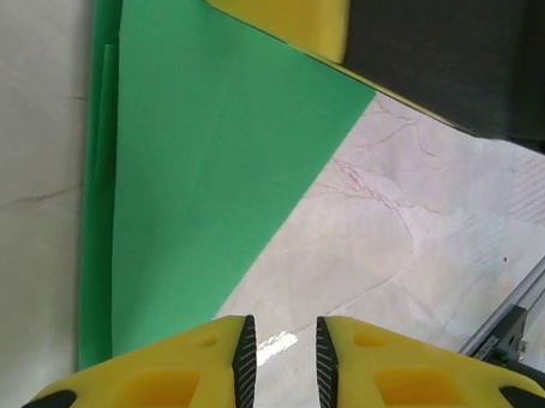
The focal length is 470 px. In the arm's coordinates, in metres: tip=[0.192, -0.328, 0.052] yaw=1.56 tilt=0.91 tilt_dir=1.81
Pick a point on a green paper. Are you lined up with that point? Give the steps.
Green paper: at (233, 118)
Going straight down, the gripper lands at: (169, 282)
Error right in the picture ≈ 0.022 m
Error up in the picture ≈ 0.038 m
Picture right, in the arm's axes = (cos(yaw), sin(yaw)) = (cos(1.56), sin(1.56)) = (0.011, 1.000)
Picture up, in the arm's axes = (-sin(yaw), cos(yaw)) = (-1.000, 0.011)
Move = error right · picture right + error up · picture up = 0.022 · (0.011, 1.000) + 0.038 · (-1.000, 0.011) = (-0.038, 0.022) m
New position = tip + move = (0.192, -0.328) + (-0.038, 0.022) = (0.154, -0.306) m
Distance to move = √((-0.038)² + 0.022²) = 0.044 m
Lined up (within 0.02 m)? 0.044 ≥ 0.02, so no
